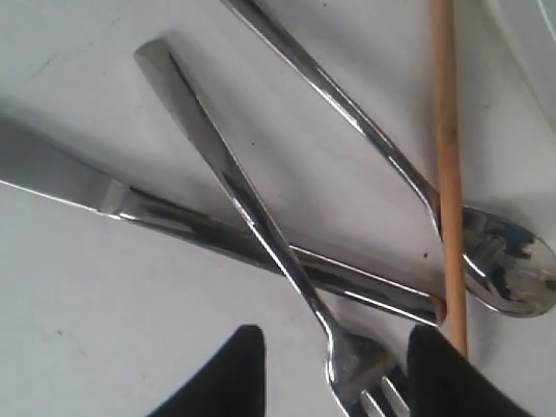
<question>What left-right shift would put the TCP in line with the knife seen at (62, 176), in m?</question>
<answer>0.078 left</answer>
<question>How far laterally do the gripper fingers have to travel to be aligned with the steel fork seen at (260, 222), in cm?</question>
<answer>2.3 left</answer>
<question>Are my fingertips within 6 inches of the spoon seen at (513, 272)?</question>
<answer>yes</answer>
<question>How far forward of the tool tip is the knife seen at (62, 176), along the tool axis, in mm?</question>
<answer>42</answer>
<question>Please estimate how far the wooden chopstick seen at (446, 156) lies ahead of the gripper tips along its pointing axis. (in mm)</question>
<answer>59</answer>
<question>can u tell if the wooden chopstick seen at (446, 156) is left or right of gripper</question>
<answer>right</answer>
